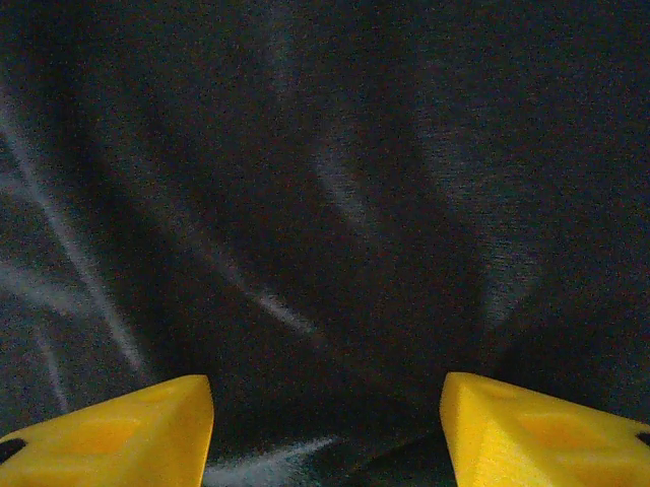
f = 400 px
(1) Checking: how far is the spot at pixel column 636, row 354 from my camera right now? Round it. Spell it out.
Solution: nine centimetres
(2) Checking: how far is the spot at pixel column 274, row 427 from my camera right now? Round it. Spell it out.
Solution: eleven centimetres
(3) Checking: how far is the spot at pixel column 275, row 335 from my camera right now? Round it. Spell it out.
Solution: eleven centimetres
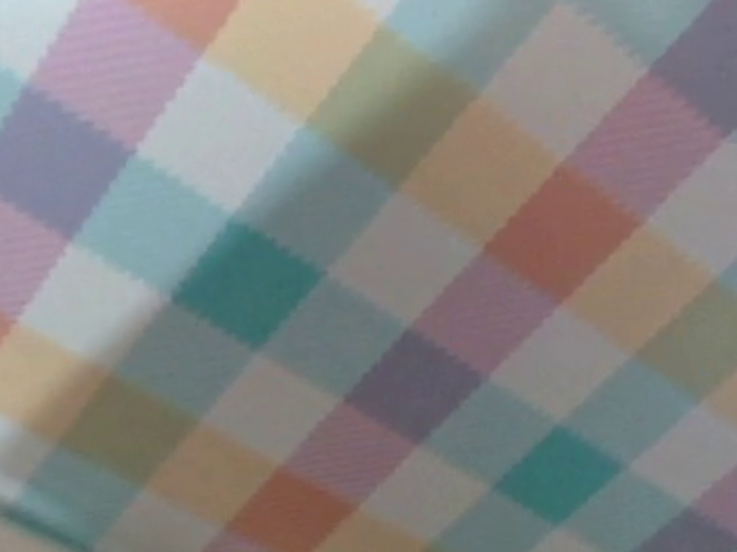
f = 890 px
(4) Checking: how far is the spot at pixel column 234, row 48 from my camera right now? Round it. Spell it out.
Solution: sixty centimetres
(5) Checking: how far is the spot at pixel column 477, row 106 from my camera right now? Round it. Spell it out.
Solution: sixty-five centimetres
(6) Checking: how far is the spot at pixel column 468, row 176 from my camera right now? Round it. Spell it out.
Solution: sixty-seven centimetres
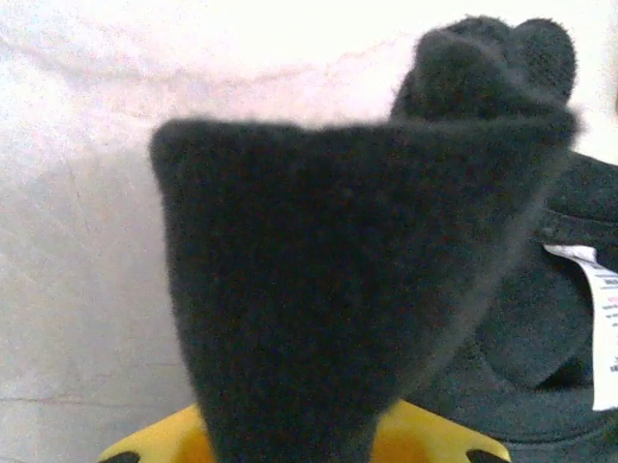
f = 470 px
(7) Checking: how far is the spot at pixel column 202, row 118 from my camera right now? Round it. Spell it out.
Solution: seventeen centimetres
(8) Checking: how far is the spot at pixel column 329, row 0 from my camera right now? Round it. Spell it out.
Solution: twenty-one centimetres
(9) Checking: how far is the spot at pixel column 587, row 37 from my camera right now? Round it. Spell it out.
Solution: thirty-seven centimetres
